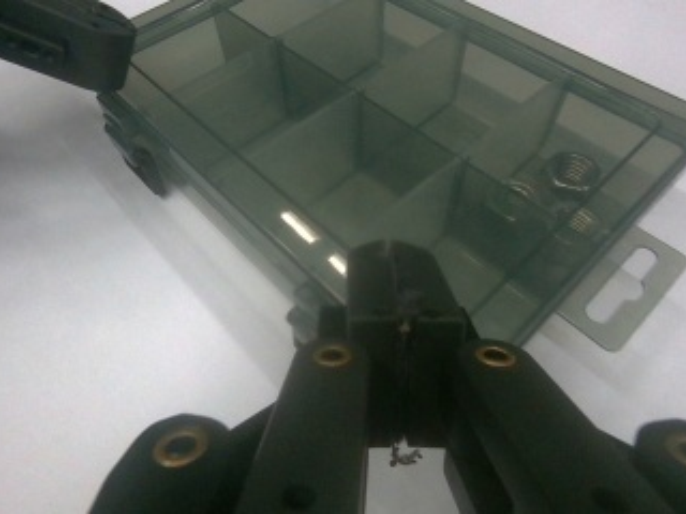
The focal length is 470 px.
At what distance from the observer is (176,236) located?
189mm

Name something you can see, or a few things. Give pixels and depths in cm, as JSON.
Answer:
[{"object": "box", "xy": [369, 118], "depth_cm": 17.3}]

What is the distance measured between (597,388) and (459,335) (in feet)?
0.318

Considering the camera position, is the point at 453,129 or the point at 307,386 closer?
the point at 307,386

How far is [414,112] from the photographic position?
0.677 ft

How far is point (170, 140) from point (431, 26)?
0.419 feet

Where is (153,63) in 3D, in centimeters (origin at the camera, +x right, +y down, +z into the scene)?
(-8.5, -8.7, 20.7)

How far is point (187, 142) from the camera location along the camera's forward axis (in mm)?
154

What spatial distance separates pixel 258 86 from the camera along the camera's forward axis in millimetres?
197

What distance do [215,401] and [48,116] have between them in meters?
0.182

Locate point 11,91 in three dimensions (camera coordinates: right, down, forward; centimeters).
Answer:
(-17.9, -9.0, 24.9)

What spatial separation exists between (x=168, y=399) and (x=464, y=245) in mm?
118

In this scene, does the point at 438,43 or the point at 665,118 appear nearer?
the point at 665,118

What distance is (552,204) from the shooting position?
0.592ft

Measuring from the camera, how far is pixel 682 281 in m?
0.167

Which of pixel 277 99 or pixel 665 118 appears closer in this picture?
pixel 665 118

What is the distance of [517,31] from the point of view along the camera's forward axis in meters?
0.186

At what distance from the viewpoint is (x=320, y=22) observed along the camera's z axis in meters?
0.201
